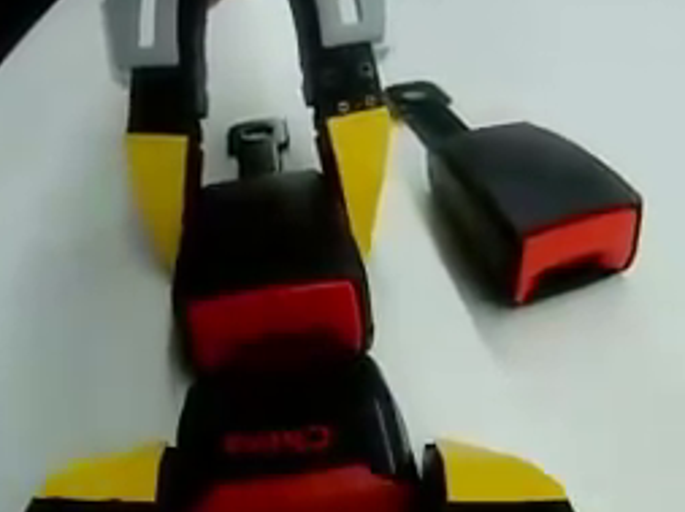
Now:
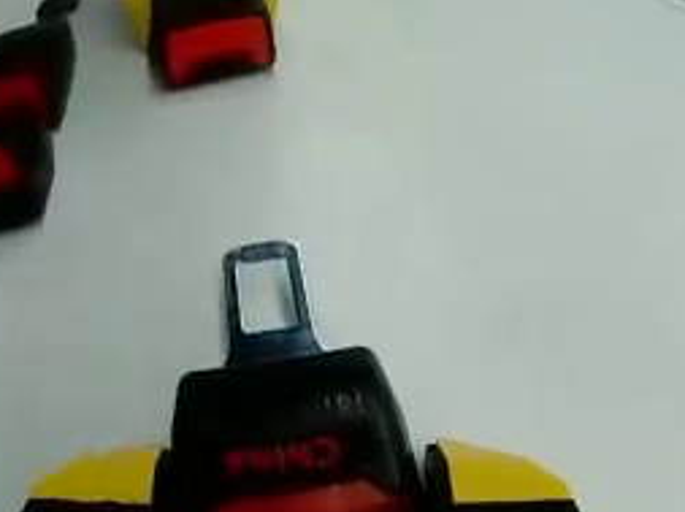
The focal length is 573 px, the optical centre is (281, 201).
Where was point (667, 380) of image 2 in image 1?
out of view
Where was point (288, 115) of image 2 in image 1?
out of view
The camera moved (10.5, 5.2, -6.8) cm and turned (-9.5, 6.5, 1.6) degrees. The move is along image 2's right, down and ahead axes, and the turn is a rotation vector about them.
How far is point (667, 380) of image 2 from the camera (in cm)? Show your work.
Match in image 1: out of view, so can't triangulate
Estimated depth: about 12.1 cm
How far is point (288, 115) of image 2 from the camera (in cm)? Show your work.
Match in image 1: out of view, so can't triangulate
Estimated depth: about 21.8 cm
